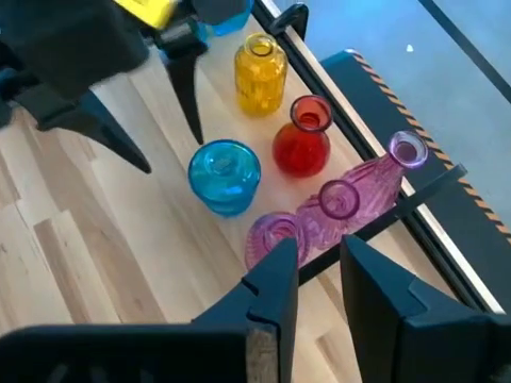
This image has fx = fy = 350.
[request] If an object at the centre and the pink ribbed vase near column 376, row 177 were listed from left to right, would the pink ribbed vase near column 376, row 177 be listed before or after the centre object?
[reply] after
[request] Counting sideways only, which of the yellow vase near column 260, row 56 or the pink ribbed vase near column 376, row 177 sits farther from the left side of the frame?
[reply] the pink ribbed vase
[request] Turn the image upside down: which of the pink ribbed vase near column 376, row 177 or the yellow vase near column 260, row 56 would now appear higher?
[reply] the pink ribbed vase
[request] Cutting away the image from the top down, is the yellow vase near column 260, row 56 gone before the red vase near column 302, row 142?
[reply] yes
